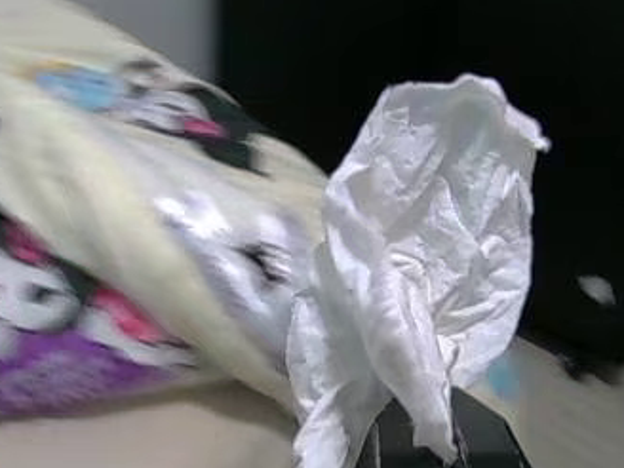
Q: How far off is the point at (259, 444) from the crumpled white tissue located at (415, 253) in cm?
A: 48.9 centimetres
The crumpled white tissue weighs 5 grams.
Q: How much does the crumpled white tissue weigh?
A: The crumpled white tissue weighs 5 grams.
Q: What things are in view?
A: A crumpled white tissue, a dark gripper, and a cream fabric item with colorful cartoon prints are in view.
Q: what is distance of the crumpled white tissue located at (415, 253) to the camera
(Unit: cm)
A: 11.8 centimetres
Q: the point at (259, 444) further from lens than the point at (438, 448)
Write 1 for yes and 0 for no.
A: 1
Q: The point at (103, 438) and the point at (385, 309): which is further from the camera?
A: the point at (103, 438)
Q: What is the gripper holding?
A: A crumpled white tissue
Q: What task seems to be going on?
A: Picking up or moving a tissue
